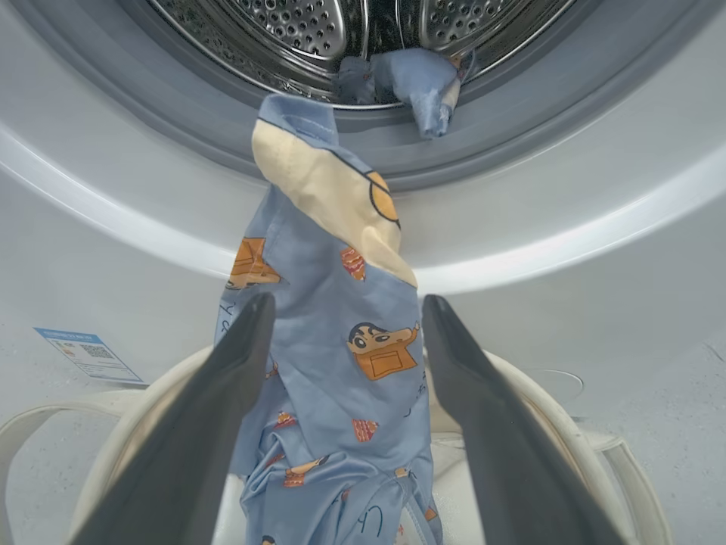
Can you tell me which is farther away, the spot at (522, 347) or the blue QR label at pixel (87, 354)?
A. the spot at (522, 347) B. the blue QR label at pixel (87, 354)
B
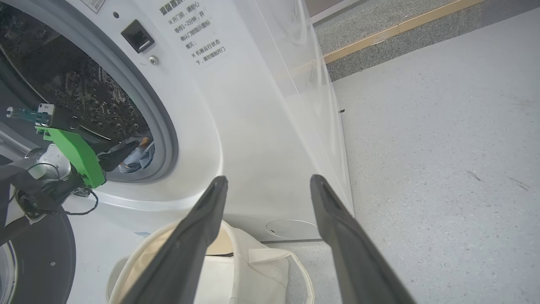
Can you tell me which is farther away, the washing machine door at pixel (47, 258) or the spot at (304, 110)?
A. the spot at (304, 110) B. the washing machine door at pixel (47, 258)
B
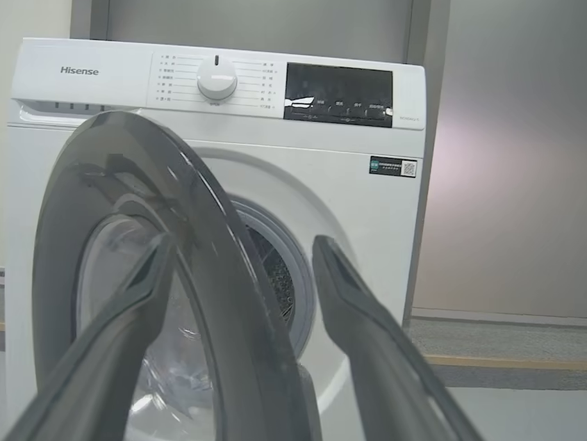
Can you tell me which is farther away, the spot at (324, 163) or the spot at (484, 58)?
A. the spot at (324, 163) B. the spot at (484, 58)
B
